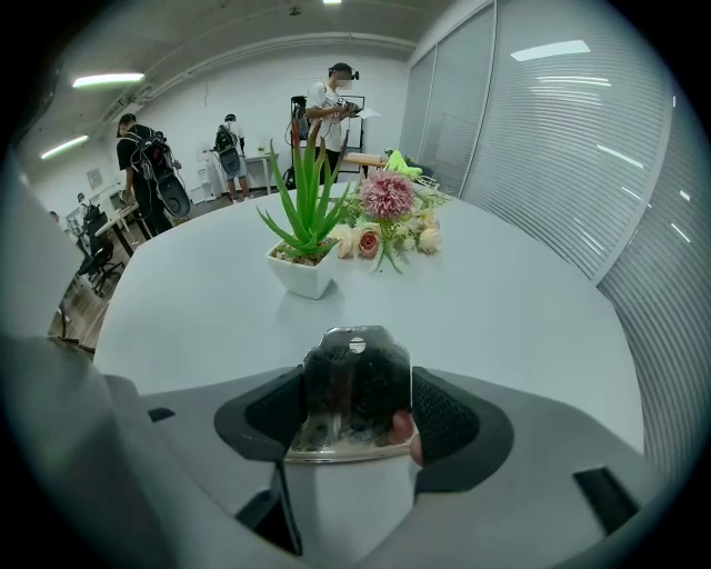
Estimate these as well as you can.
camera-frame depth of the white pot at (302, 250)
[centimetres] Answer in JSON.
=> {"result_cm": 12.7}
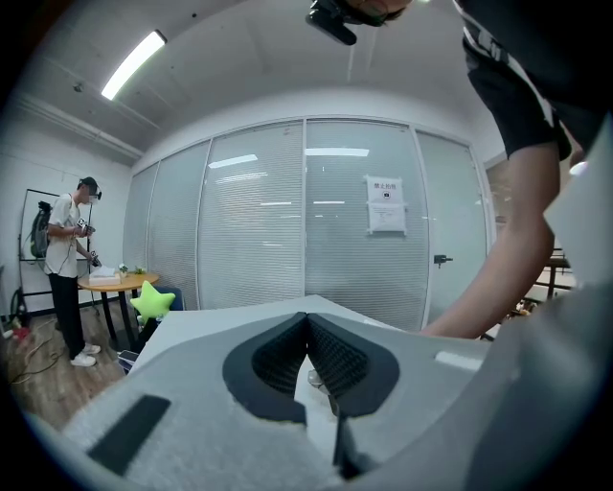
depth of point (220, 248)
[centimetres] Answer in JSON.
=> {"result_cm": 123.4}
